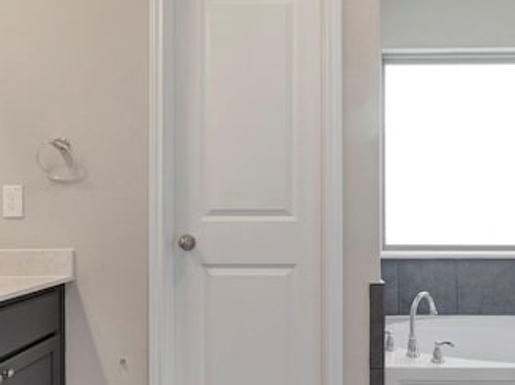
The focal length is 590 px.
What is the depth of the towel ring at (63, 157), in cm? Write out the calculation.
Endpoints: (50, 139), (72, 183)
Actual size ≈ 18.9 cm
Apparent size = √((72 - 50)² + (183 - 139)²) = 49 px
Depth = focal length · actual size / apparent size = 590 · 18.9 / 49 = 227.6 cm
